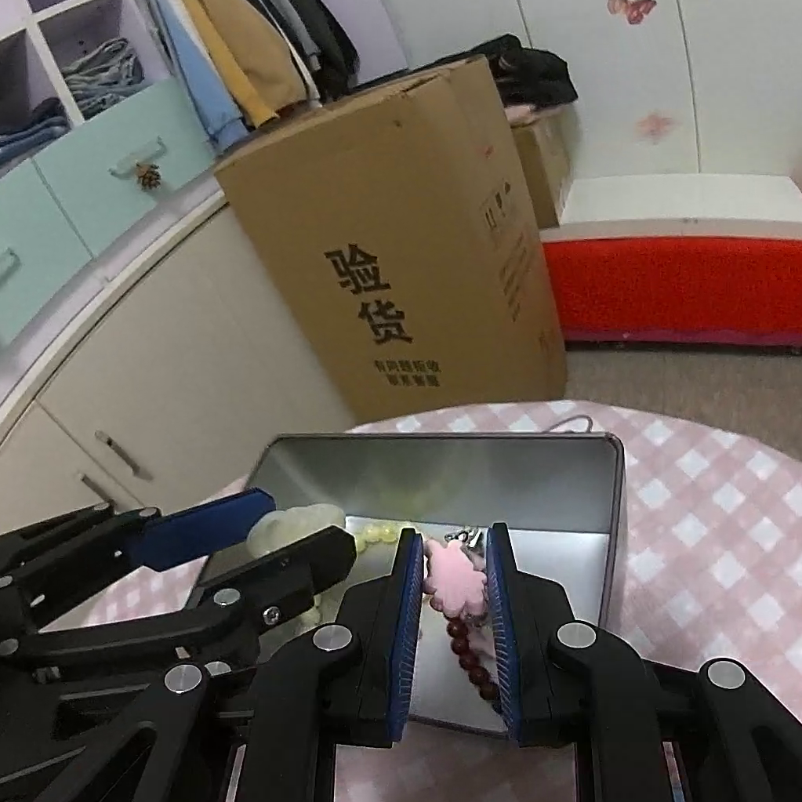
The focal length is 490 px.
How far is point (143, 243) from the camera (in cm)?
74.4
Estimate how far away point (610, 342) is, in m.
1.298
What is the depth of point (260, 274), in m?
0.894
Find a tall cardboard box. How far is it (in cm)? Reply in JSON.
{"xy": [386, 210], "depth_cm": 69.3}
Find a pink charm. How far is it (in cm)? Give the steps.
Pixel: (456, 586)
Edges: (455, 541), (455, 618)
Apparent size = 618 - 541 = 77 px
Actual size ≈ 2.0 cm
Depth = focal length · actual size / apparent size = 490 · 2.0 / 77 = 12.7 cm
